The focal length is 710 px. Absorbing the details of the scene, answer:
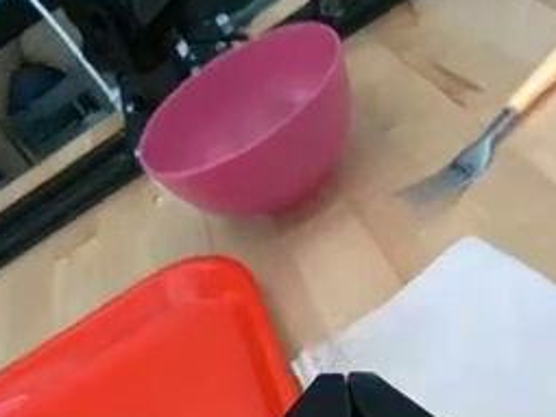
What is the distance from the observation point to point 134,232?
572 mm

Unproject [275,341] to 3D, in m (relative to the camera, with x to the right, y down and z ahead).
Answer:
(-0.001, 0.069, 0.362)

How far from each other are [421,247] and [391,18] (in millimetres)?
291

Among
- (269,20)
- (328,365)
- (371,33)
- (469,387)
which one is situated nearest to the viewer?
(469,387)

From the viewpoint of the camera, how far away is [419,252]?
15.27 inches

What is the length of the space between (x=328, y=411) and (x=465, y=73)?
1.459ft

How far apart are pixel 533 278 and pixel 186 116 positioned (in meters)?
0.281

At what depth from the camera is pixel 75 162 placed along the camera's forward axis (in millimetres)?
706

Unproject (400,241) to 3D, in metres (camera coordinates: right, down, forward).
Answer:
(0.069, 0.019, 0.403)

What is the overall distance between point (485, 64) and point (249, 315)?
244 millimetres

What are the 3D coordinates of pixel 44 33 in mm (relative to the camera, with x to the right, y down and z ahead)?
(-290, -214, 895)

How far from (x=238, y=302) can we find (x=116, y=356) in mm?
99

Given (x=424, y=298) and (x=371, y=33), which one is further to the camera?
(x=371, y=33)

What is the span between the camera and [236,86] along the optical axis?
52.7cm

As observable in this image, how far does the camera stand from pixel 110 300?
51.4 centimetres

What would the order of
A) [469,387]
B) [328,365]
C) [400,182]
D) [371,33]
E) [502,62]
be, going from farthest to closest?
[371,33]
[502,62]
[400,182]
[328,365]
[469,387]

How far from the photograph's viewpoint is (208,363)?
402 mm

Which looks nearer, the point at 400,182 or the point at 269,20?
the point at 400,182

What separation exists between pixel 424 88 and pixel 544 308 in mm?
238

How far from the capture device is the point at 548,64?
1.453ft

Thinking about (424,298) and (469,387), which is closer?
(469,387)

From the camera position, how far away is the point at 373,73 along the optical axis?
0.564 m

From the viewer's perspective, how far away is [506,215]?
37.7 centimetres
